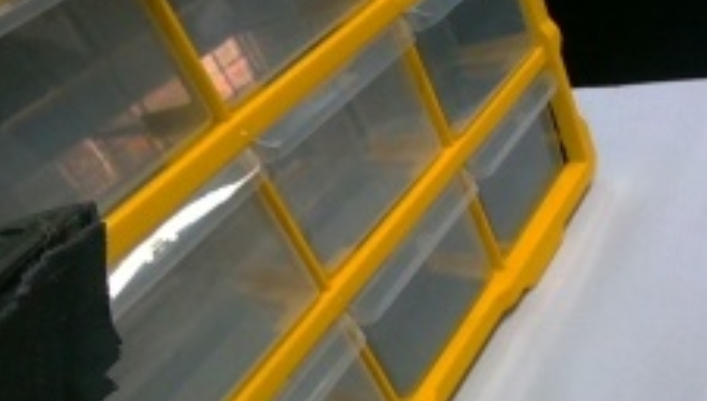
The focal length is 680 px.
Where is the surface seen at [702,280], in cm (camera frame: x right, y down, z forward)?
(20.4, 4.7, 38.8)

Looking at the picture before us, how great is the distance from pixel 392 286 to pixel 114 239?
0.150 metres

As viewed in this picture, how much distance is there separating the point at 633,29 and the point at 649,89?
0.260 meters

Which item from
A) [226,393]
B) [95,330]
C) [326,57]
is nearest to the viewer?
[95,330]

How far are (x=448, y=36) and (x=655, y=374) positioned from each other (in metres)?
0.217

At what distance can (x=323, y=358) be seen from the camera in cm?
31.6

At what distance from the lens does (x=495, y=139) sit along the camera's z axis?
0.416 m

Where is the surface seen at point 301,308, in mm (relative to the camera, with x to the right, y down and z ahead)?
(-24, 50, 317)

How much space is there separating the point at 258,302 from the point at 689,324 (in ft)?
0.781

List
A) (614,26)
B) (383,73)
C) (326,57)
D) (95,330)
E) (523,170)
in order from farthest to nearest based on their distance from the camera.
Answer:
(614,26)
(523,170)
(383,73)
(326,57)
(95,330)

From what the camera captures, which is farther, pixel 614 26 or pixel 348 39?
pixel 614 26

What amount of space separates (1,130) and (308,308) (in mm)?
151

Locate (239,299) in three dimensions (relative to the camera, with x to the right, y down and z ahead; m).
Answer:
(-0.048, 0.042, 0.292)

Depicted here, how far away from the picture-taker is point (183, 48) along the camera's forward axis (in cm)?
26.9

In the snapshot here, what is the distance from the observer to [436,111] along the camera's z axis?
1.254ft

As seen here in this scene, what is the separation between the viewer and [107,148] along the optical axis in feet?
0.827

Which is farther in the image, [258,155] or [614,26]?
[614,26]

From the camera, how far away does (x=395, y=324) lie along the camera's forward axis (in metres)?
0.368

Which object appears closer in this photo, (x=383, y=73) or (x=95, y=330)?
(x=95, y=330)

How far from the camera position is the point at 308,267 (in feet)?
1.049

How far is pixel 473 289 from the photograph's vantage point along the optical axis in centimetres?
41.7

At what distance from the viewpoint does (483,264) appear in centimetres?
42.4

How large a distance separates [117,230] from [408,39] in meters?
0.179
